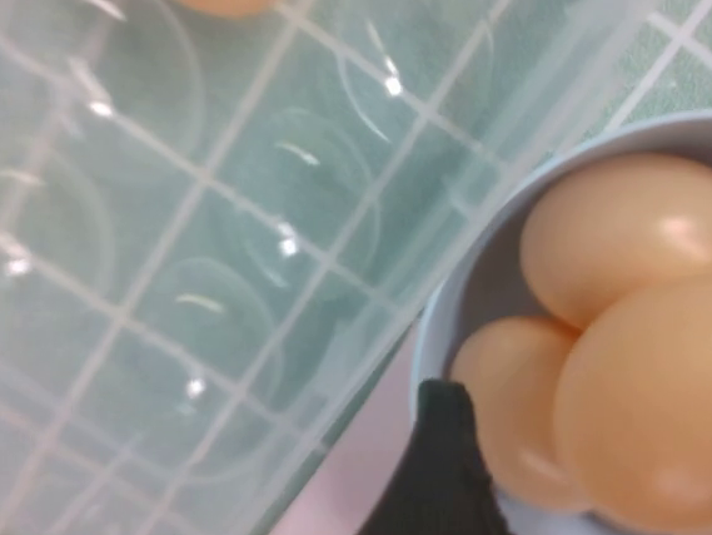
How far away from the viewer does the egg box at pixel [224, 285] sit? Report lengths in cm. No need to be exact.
22
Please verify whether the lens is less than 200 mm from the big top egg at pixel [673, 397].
Yes.
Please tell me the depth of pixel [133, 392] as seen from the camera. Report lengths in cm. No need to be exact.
23
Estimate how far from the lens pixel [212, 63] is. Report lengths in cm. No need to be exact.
20
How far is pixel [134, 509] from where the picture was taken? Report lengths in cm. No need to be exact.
24
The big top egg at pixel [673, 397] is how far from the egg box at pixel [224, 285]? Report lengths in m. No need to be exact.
0.12
